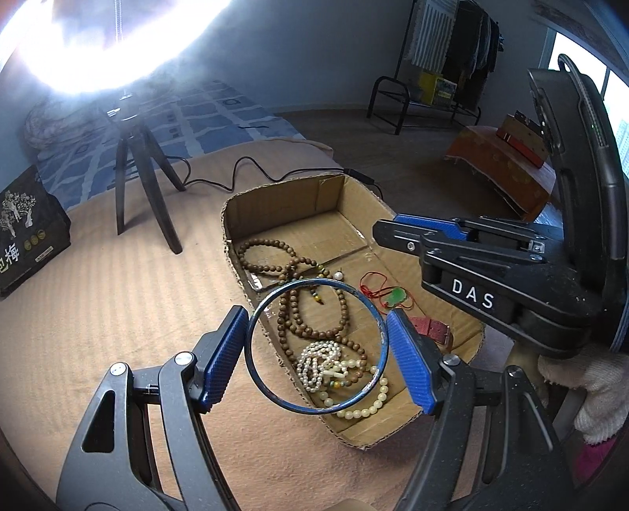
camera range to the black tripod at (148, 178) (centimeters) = 22.4
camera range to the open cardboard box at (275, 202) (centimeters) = 28.1
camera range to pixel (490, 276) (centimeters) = 7.2
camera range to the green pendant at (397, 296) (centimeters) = 25.7
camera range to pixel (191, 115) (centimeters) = 61.9
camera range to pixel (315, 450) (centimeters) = 15.3
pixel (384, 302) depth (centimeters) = 25.3
